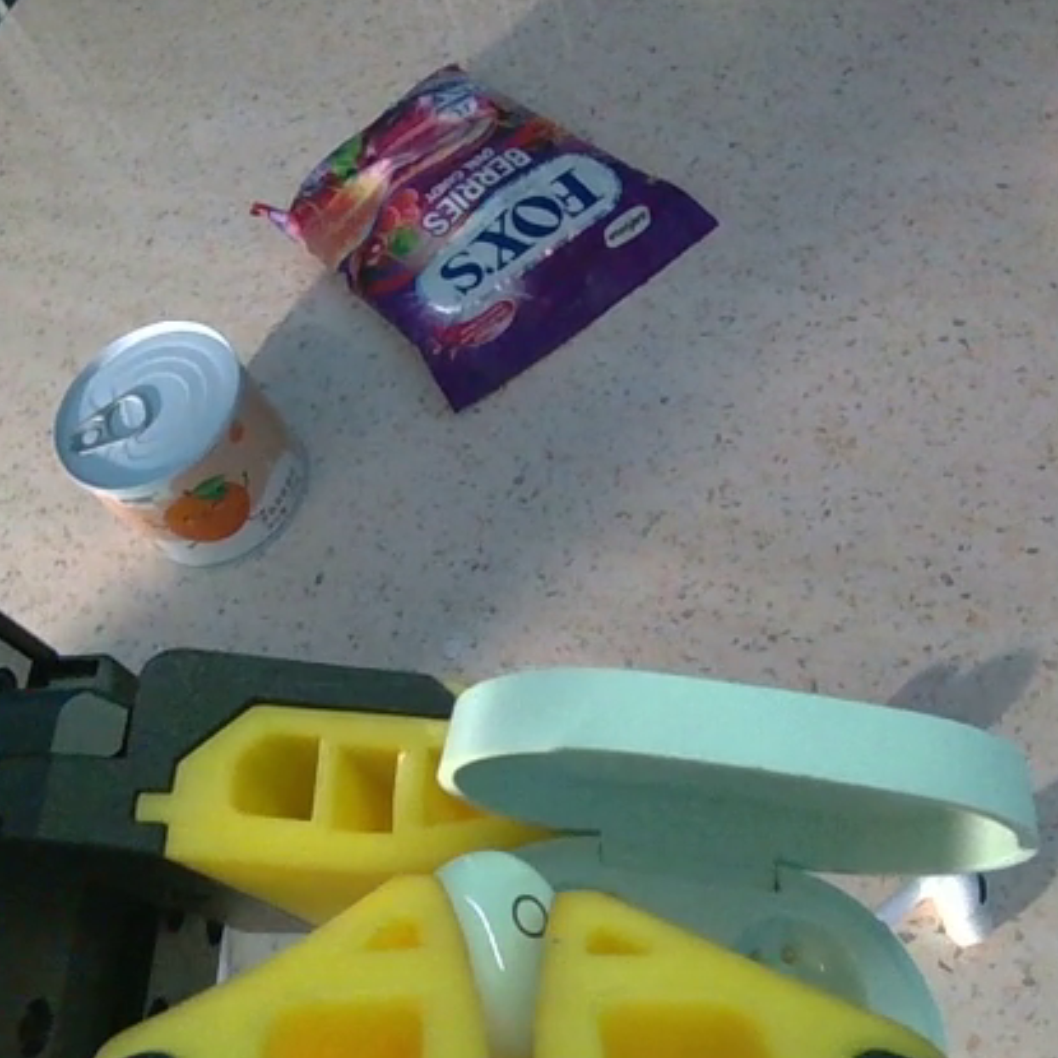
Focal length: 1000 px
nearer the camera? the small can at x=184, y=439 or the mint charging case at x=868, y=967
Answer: the mint charging case
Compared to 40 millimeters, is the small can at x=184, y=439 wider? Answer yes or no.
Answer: yes
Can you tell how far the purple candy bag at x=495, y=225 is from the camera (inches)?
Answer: approximately 15.7 inches
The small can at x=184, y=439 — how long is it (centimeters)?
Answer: approximately 9.6 centimeters
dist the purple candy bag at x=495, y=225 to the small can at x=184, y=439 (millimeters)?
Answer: approximately 150 millimeters
